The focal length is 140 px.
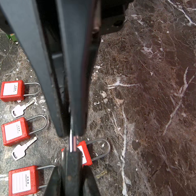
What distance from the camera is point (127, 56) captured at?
365 millimetres

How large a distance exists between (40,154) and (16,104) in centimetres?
11.3

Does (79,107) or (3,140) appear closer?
(79,107)

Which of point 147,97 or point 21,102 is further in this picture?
point 147,97

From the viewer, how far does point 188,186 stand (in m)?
0.276

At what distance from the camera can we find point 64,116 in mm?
80

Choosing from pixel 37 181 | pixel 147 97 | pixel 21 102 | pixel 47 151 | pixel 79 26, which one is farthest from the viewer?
pixel 147 97

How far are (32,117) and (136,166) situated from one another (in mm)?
211

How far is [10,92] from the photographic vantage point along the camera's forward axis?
10.63 inches

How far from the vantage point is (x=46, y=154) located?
258mm

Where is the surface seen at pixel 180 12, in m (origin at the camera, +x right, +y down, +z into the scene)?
(0.223, -0.226, 0.443)

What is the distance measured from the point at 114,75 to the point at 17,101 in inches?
8.93

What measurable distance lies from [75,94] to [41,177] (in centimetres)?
23.5

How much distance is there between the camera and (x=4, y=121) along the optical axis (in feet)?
0.873

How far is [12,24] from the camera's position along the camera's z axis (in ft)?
0.207

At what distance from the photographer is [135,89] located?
0.333 meters

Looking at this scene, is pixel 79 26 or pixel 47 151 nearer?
pixel 79 26

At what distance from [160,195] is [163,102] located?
0.161 metres

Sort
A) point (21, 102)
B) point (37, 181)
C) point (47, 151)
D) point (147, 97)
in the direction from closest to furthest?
1. point (37, 181)
2. point (47, 151)
3. point (21, 102)
4. point (147, 97)

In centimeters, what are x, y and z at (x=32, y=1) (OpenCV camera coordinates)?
(-3.1, -4.4, 6.2)

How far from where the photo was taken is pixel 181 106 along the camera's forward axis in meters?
0.331

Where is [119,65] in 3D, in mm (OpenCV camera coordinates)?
(48, -74, 353)

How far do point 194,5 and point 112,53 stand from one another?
293 millimetres
